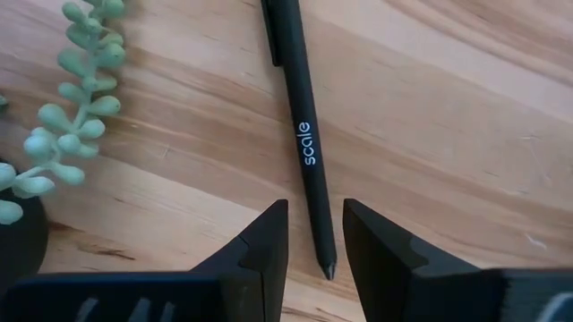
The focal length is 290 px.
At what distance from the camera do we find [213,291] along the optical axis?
34mm

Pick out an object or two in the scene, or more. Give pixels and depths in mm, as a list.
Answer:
- black pen (303, 125): 118 mm

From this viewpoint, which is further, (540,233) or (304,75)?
(540,233)

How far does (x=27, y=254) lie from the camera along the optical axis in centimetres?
11.9

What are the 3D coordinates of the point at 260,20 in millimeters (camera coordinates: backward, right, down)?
(-114, -12, -56)

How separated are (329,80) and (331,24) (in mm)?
22

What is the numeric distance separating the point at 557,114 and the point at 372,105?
3.29 inches

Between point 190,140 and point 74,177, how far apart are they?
0.04m

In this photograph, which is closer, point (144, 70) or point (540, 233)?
point (144, 70)

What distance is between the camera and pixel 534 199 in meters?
0.14

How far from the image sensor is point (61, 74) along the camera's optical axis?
0.12m

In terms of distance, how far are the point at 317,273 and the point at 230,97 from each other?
99mm

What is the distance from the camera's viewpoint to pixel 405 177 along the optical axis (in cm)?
13.3

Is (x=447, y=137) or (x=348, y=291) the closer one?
(x=447, y=137)

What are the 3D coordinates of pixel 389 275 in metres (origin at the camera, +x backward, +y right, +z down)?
(-0.068, 0.023, 0.027)

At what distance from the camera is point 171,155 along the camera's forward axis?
132 mm

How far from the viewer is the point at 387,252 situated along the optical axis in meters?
0.07

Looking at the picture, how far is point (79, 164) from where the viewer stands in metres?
0.13
